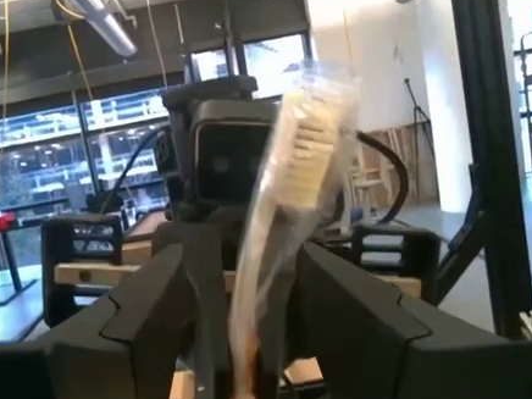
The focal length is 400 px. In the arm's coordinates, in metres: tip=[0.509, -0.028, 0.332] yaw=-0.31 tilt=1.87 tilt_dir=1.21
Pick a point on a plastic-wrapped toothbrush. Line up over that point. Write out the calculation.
Plastic-wrapped toothbrush: pixel (310, 148)
Spot straight below the gripper: (254, 314)
Offset right in the image ≈ 0.021 m
Offset up in the image ≈ -0.009 m, after correcting for the viewing angle (in raw pixels, the point is above the landing spot)
Image right, in the arm's axes = (cos(yaw), sin(yaw)) = (cos(-0.31), sin(-0.31)) = (0.952, -0.305)
Image up, in the arm's axes = (-sin(yaw), cos(yaw)) = (0.305, 0.952)
Move = offset right * image right + offset up * image up = 0.021 * (0.952, -0.305) + (-0.009) * (0.305, 0.952) = (0.017, -0.015) m
New position = tip + move = (0.509, -0.028) + (0.017, -0.015) = (0.526, -0.043) m
Distance to move = sqrt(0.017^2 + (-0.015)^2) = 0.023 m
Lined up to begin with (within 0.02 m)? 0.023 >= 0.02, so no
